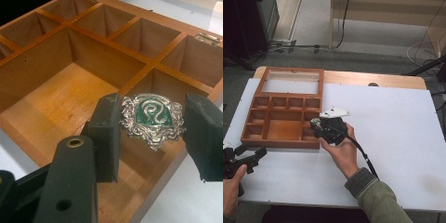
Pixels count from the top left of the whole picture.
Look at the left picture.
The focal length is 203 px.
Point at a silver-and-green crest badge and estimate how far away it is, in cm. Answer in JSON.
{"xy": [152, 122], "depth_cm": 9.0}
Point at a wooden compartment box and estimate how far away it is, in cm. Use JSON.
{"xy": [58, 99], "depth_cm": 23.5}
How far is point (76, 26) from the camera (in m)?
0.23
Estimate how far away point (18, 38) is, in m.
0.26
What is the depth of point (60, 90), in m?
0.24
